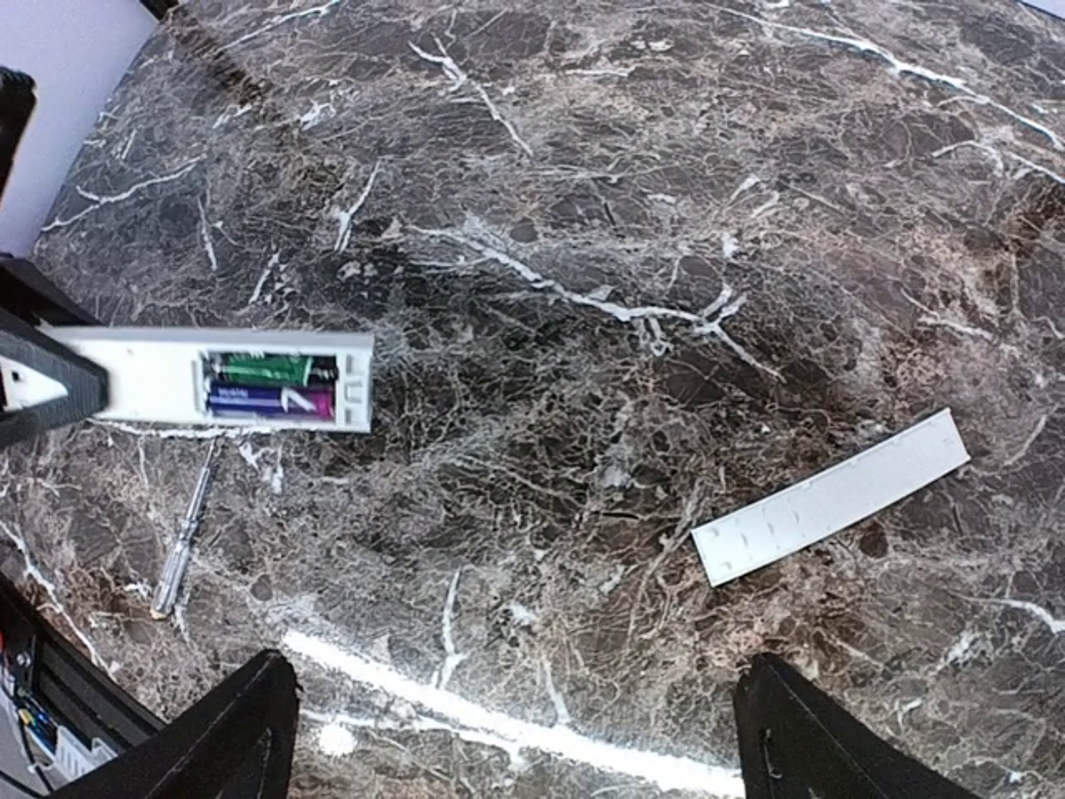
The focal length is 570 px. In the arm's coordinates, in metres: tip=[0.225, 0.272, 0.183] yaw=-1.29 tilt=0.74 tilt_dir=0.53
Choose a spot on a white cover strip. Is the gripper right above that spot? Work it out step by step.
White cover strip: pixel (849, 491)
Going straight down, the gripper lands at: (602, 604)
Error right in the picture ≈ 0.123 m
Error up in the picture ≈ 0.046 m
Picture right, in the arm's axes = (cos(yaw), sin(yaw)) = (cos(-1.29), sin(-1.29)) = (0.277, -0.961)
Picture up, in the arm's axes = (-sin(yaw), cos(yaw)) = (0.961, 0.277)
Move = error right * picture right + error up * picture up = 0.123 * (0.277, -0.961) + 0.046 * (0.961, 0.277) = (0.078, -0.105) m
Goal = tip + move = (0.225, 0.272) + (0.078, -0.105) = (0.303, 0.167) m
Length of the move = sqrt(0.078^2 + (-0.105)^2) = 0.131 m
Lined up (within 0.02 m)? 0.131 >= 0.02, so no
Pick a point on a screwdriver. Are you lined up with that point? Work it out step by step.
Screwdriver: pixel (168, 590)
Going straight down, the gripper lands at: (602, 604)
Error right in the picture ≈ -0.280 m
Error up in the picture ≈ -0.012 m, after correcting for the viewing angle (in raw pixels, the point is above the landing spot)
Picture right, in the arm's axes = (cos(yaw), sin(yaw)) = (cos(-1.29), sin(-1.29)) = (0.277, -0.961)
Picture up, in the arm's axes = (-sin(yaw), cos(yaw)) = (0.961, 0.277)
Move = error right * picture right + error up * picture up = -0.280 * (0.277, -0.961) + (-0.012) * (0.961, 0.277) = (-0.089, 0.266) m
Goal = tip + move = (0.225, 0.272) + (-0.089, 0.266) = (0.136, 0.538) m
Length of the move = sqrt((-0.089)^2 + 0.266^2) = 0.280 m
Lined up (within 0.02 m)? 0.280 >= 0.02, so no
